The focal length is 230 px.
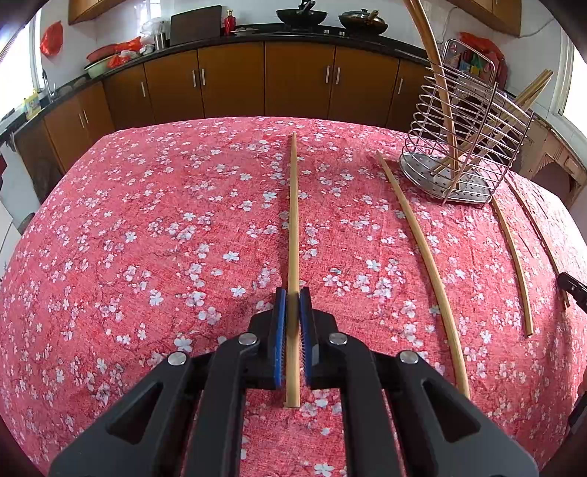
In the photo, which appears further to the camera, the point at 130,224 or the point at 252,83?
the point at 252,83

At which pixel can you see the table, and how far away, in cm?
(146, 238), 14.9 cm

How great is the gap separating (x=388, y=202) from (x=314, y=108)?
122.2 cm

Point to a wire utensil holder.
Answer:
(459, 144)

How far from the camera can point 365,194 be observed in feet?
0.635

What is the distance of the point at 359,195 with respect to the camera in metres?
0.191

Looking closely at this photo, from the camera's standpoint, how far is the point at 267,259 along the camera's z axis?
0.477 feet

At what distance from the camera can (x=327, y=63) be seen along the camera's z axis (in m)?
0.948

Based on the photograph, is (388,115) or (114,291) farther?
(388,115)

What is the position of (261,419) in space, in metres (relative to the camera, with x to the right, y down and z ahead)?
(-0.015, 0.089, 0.085)

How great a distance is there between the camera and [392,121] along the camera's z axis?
1195mm

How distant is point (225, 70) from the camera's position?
0.961 meters

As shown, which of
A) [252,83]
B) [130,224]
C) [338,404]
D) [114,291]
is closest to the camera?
[338,404]

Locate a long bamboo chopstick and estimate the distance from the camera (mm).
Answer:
(294, 219), 164 mm

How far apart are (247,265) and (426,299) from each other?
12.1 centimetres

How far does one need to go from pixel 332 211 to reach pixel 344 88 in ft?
4.029

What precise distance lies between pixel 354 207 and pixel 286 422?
15.9 centimetres

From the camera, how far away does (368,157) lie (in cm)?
23.5

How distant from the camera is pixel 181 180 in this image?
19.5 centimetres

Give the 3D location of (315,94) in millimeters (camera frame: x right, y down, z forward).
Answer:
(122, -810, 1096)
